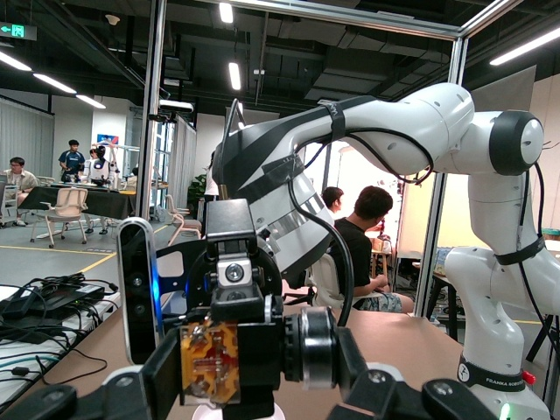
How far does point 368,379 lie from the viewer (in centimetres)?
11.0

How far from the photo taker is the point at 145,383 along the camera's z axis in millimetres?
115

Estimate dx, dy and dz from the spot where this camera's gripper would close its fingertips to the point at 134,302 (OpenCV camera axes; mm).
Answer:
(-91, -2, 66)

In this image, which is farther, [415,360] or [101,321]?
[101,321]

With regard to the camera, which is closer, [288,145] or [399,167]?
[288,145]

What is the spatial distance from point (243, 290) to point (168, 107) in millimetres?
1207

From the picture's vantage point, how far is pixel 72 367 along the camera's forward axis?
32.13 inches

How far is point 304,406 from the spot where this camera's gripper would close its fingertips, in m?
0.72

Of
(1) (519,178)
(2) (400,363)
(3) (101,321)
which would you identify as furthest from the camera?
(3) (101,321)

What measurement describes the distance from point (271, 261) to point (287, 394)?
718 millimetres

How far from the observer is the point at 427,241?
59.25 inches

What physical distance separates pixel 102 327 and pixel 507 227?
43.87 inches

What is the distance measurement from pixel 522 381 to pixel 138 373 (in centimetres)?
89.5

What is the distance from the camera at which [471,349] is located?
0.76 m

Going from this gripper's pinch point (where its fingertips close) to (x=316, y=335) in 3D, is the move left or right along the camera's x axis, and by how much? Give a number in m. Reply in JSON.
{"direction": "right", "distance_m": 0.024}

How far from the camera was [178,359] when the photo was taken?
142 millimetres

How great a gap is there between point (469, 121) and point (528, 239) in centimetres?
29.5

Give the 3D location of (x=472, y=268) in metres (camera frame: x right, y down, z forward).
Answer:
(0.431, 0.123, 0.763)

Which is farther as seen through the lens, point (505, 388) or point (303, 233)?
point (505, 388)

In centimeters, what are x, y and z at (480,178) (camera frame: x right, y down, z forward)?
(36.6, -6.6, 62.3)

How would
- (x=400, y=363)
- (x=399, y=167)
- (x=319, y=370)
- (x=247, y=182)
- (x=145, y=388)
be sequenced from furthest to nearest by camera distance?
(x=400, y=363) > (x=399, y=167) > (x=247, y=182) > (x=319, y=370) > (x=145, y=388)

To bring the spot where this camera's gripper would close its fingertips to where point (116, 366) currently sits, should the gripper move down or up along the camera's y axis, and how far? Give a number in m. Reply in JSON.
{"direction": "down", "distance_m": 0.320}

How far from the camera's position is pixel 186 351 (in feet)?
0.44

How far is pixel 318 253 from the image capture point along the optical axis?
1.364 feet

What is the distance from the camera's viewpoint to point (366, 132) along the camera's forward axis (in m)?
0.48

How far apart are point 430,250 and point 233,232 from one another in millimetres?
1490

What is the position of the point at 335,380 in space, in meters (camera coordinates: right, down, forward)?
(0.022, 0.069, 0.141)
